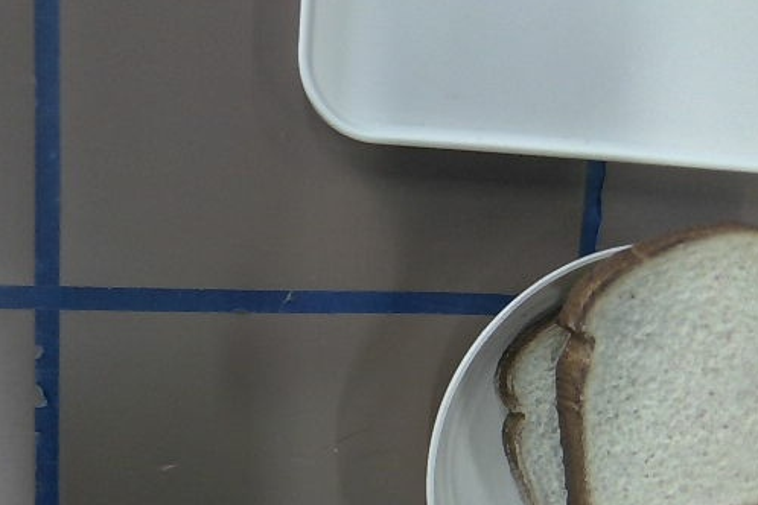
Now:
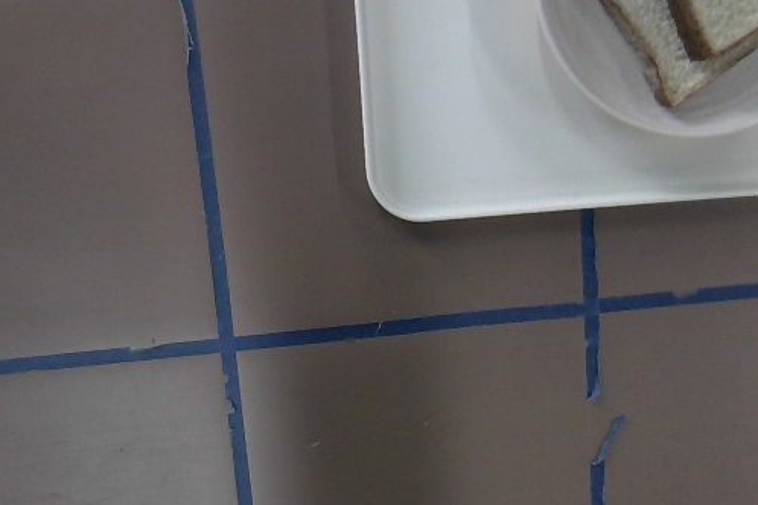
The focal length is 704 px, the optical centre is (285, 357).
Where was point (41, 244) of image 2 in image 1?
out of view
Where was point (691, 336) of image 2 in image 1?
hidden
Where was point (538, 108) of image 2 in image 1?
out of view
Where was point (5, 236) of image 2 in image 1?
out of view
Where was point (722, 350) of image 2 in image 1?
hidden
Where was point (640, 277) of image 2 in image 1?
hidden
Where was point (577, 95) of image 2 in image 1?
out of view
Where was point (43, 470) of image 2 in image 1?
out of view
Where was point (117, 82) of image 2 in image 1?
out of view
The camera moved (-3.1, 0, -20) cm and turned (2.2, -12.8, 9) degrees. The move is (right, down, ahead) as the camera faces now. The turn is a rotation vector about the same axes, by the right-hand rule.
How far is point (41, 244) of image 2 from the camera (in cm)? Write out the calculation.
Same point in image 1: out of view, so can't triangulate
Depth ≈ 45.7 cm
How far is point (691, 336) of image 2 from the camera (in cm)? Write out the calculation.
Same point in image 1: hidden, so can't triangulate
Depth ≈ 47.0 cm
